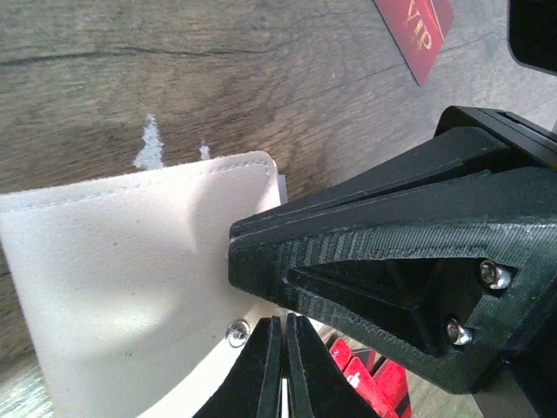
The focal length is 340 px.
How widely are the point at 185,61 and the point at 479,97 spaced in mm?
211

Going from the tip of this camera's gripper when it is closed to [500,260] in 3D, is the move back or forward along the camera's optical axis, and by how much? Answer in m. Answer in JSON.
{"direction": "back", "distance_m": 0.022}

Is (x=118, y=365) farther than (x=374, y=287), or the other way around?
(x=374, y=287)

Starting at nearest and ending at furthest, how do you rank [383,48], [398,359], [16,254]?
[16,254]
[398,359]
[383,48]

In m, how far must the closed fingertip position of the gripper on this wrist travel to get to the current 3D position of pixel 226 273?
0.025

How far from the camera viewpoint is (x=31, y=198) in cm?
7.1

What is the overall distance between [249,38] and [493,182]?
8.6 cm

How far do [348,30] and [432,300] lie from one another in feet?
0.370

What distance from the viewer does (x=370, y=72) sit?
156mm

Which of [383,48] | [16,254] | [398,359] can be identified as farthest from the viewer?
[383,48]

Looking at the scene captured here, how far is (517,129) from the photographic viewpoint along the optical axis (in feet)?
0.336

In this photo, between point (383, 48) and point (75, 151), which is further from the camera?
point (383, 48)

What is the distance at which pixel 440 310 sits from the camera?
0.316 ft

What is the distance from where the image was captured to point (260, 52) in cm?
11.7

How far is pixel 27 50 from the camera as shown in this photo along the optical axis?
0.078 m

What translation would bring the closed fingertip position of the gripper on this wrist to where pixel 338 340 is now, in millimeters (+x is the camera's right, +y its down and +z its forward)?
(26, 26, 65)

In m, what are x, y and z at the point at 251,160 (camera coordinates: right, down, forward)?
(-0.009, -0.016, 0.105)

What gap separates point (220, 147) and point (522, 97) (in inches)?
11.49

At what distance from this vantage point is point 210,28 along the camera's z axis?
0.105 metres

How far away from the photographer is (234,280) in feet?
0.300

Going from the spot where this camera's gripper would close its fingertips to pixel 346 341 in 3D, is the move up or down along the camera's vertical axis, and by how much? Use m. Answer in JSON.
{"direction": "down", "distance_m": 0.029}

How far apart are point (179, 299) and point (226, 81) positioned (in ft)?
0.227

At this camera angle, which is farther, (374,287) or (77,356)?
(374,287)

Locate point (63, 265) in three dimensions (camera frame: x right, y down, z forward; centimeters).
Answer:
(-4.8, 1.2, 7.5)

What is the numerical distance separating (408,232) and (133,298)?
68mm

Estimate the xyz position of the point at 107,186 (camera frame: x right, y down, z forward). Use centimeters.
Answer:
(-4.1, -0.6, 7.9)

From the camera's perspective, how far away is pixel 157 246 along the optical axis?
8.7 cm
